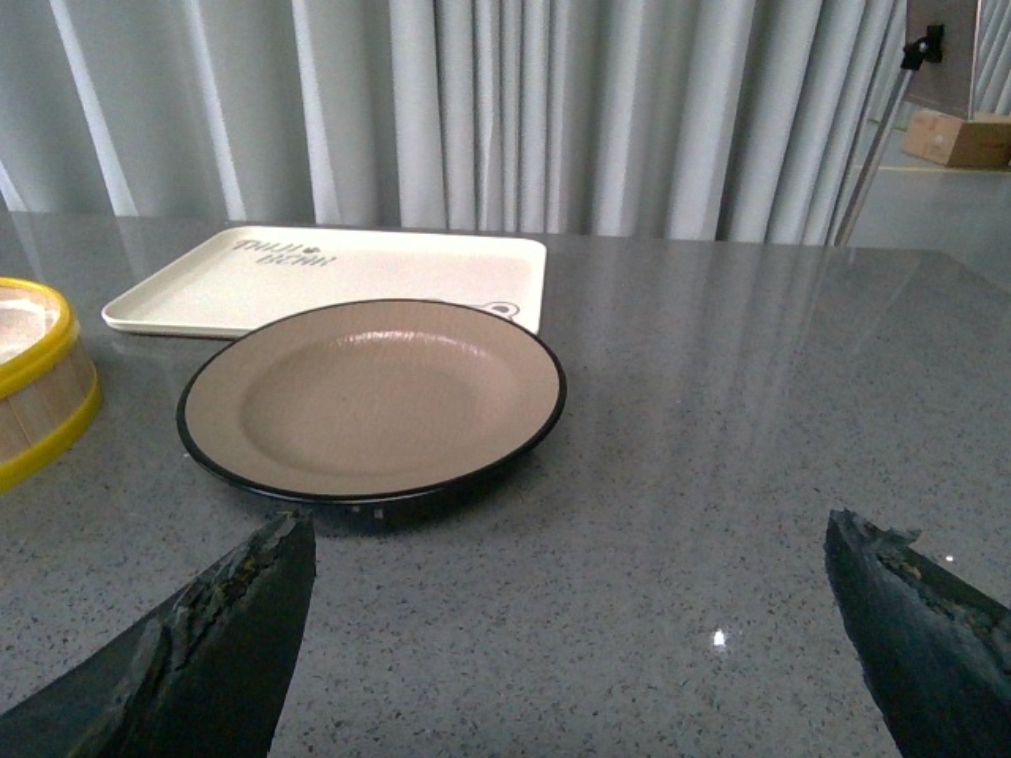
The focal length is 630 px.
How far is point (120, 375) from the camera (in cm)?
47.6
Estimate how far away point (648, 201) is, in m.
0.793
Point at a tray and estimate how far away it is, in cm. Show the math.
Location: (250, 277)
Edge pixels: (142, 281), (542, 281)
Apparent size = 542 − 142 = 400 px
Actual size ≈ 38.7 cm
Depth = focal length × actual size ÷ apparent size = 630 × 38.7 ÷ 400 = 61.0 cm
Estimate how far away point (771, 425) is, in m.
0.428
